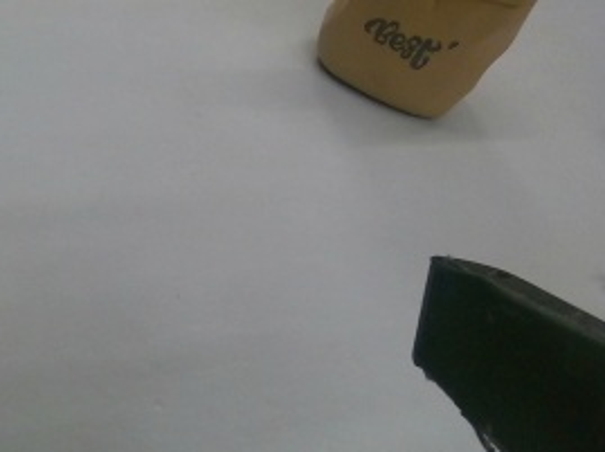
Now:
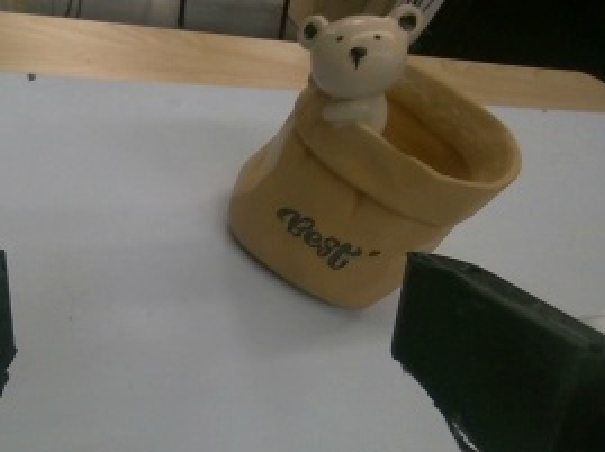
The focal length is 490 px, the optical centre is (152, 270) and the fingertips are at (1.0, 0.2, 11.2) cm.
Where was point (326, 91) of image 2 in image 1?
out of view
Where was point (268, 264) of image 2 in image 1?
[355, 82]
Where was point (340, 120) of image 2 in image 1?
out of view
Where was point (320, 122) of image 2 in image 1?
out of view
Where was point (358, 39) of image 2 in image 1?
out of view
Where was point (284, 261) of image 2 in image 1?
[370, 75]
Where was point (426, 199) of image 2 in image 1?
out of view
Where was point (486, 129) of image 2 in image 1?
out of view
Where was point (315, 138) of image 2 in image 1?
out of view
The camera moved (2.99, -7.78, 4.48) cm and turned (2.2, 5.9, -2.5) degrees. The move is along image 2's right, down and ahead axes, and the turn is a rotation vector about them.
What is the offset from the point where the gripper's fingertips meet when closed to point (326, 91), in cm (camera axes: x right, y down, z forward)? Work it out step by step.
Same point in image 1: out of view, so can't triangulate
Estimated depth ~ 15.9 cm
Right of the camera = (x - centre x) * depth / focal length = (326 - 152) * 15.9 / 490 = 5.6 cm
Down from the camera = (y - centre y) * depth / focal length = (91 - 270) * 15.9 / 490 = -5.8 cm
Offset = (right, down, depth) - fingertips = (5.6, -5.8, 15.9) - (1.0, 0.2, 11.2) = (4.6, -6.0, 4.7) cm
Is that point where the fingertips would close? no
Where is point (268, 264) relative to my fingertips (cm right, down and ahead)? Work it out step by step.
Same point in image 1: (355, 82)
Lens distortion: small
Without the rotation = (355, 82) rotated by (-2.2, -5.9, 2.5) degrees = (303, 117)
Disparity in y = 117 - 264 = -147 px
Pixels from centre = 117 - 270 = -153 px
Depth = (focal length * move down - pixels from centre * move ahead) / disparity = (490 * (-7.78) - (-153) * 4.48) / (-147) = (-3812.2 - (-685.44)) / (-147) = -3126.76 / (-147) = 21.3 cm
Right of the camera = (x - centre x) * depth / focal length = (268 - 152) * 21.3 / 490 = 5.0 cm
Down from the camera = (y - centre y) * depth / focal length = (264 - 270) * 21.3 / 490 = -0.3 cm
Offset = (right, down, depth) - fingertips = (5.0, -0.3, 21.3) - (1.0, 0.2, 11.2) = (4.0, -0.5, 10.1) cm
Is that point where the fingertips would close? no
